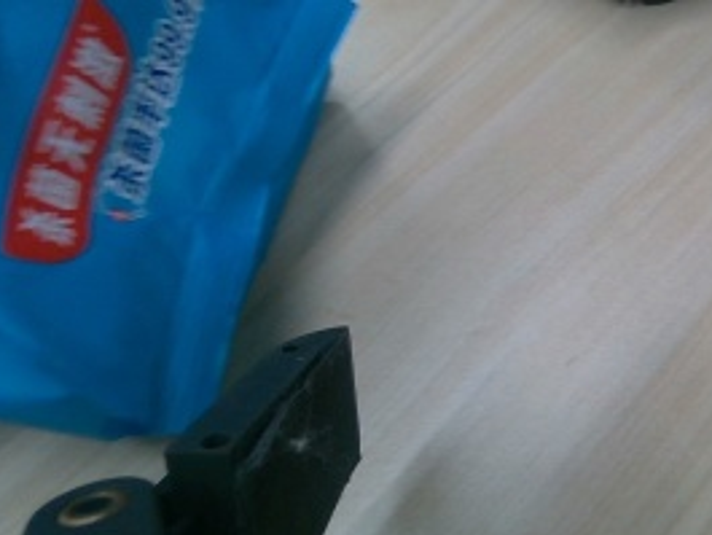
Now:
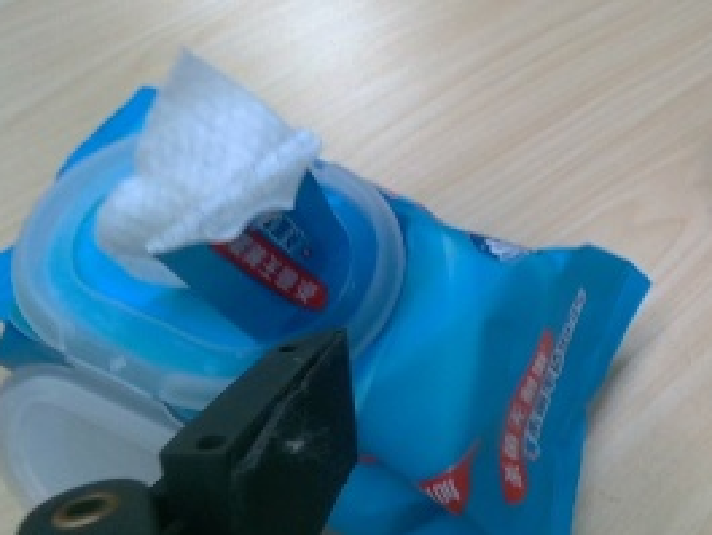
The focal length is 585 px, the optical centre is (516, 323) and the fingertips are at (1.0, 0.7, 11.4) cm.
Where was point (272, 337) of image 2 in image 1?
out of view
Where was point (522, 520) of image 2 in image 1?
[85, 300]
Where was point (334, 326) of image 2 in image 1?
out of view
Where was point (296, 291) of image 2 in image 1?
out of view
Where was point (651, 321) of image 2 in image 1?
[414, 97]
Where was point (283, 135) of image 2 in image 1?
out of view
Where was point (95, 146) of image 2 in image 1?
out of view
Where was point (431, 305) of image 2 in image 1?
out of view
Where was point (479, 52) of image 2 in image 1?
out of view
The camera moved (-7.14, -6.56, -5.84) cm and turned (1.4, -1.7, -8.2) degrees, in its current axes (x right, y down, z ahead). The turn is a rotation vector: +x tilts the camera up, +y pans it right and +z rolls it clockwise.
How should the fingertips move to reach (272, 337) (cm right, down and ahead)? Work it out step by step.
Match in image 1: out of view, so can't triangulate
Depth by eye ~ 14.2 cm
Right of the camera = (x - centre x) * depth / focal length = (272 - 516) * 14.2 / 585 = -5.9 cm
Down from the camera = (y - centre y) * depth / focal length = (337 - 323) * 14.2 / 585 = 0.3 cm
From the fingertips = (right, down, depth) - fingertips = (-5.9, 0.3, 14.2) - (1.0, 0.7, 11.4) = (-6.9, -0.4, 2.8) cm
Would closing now pinch that exact spot? no
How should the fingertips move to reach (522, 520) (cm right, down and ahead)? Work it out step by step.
Match in image 1: (85, 300)
Lens distortion: small
Without the rotation = (85, 300) rotated by (-1.4, 1.7, 8.2) degrees = (118, 256)
Parallax in x = 118 - 522 = -404 px
Pixels from centre = 118 - 516 = -398 px
Depth = (focal length * move right - pixels from centre * move ahead) / parallax = (585 * (-7.14) - (-398) * (-5.84)) / (-404) = (-4176.9 - 2324.32) / (-404) = -6501.22 / (-404) = 16.1 cm
Right of the camera = (x - centre x) * depth / focal length = (522 - 516) * 16.1 / 585 = 0.2 cm
Down from the camera = (y - centre y) * depth / focal length = (520 - 323) * 16.1 / 585 = 5.4 cm
From the fingertips = (right, down, depth) - fingertips = (0.2, 5.4, 16.1) - (1.0, 0.7, 11.4) = (-0.8, 4.7, 4.7) cm
Would closing now pinch that exact spot? no
